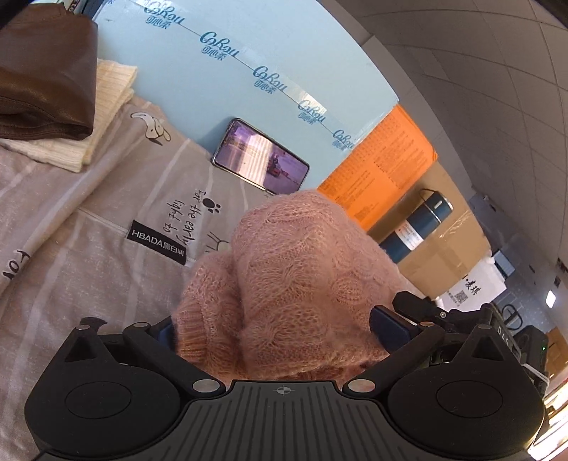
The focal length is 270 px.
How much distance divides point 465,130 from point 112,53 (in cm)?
461.5

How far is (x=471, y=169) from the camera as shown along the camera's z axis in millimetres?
4225

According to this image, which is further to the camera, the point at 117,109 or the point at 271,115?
the point at 271,115

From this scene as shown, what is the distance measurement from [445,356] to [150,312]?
0.14 metres

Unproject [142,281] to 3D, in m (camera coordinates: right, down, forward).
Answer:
(-0.080, 0.021, 0.134)

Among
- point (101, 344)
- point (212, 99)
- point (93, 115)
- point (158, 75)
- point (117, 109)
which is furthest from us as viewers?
point (212, 99)

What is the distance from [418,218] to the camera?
0.53 m

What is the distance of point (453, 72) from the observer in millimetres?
2198

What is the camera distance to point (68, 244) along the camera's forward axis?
106 mm

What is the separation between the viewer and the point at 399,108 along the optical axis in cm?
44.5

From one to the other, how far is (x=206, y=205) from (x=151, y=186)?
0.189 ft

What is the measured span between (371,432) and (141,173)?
232mm

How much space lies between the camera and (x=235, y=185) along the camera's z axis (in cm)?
31.3

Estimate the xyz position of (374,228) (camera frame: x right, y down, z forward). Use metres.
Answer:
(0.212, -0.037, 0.606)

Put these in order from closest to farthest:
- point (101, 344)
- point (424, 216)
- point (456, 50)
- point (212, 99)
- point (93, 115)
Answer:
point (101, 344), point (93, 115), point (212, 99), point (424, 216), point (456, 50)

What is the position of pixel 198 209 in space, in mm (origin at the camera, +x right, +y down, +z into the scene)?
(-77, -31, 226)

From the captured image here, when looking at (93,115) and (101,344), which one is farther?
(93,115)

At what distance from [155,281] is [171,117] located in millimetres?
252

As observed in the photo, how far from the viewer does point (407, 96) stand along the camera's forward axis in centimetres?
355.2

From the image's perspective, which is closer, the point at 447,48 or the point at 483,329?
the point at 483,329

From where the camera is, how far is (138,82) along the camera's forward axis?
0.793 ft

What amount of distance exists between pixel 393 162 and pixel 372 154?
0.06m

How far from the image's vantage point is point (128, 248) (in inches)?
5.54
